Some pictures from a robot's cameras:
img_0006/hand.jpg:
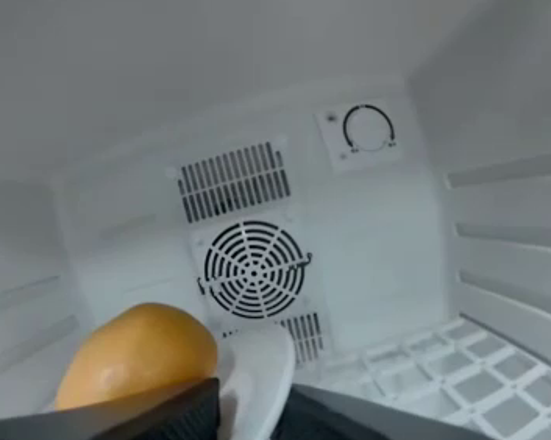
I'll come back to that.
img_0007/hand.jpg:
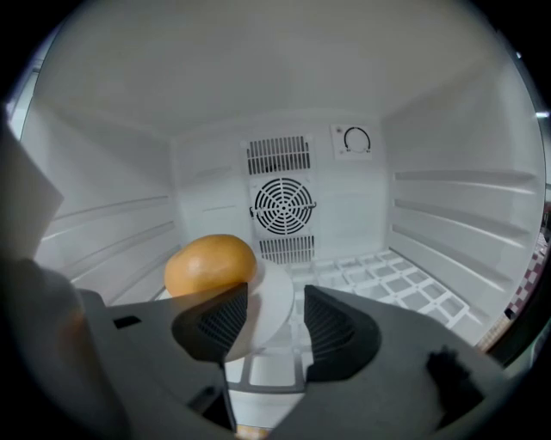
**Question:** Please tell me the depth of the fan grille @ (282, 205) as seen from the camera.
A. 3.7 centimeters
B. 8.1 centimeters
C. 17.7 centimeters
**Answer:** C

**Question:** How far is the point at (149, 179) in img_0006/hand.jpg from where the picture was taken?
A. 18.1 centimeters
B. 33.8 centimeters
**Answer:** A

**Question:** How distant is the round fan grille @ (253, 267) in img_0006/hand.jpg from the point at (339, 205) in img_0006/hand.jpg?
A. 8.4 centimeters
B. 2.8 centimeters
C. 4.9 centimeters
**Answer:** A

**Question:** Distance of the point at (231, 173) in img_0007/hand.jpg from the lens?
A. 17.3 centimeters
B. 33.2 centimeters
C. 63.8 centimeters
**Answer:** A

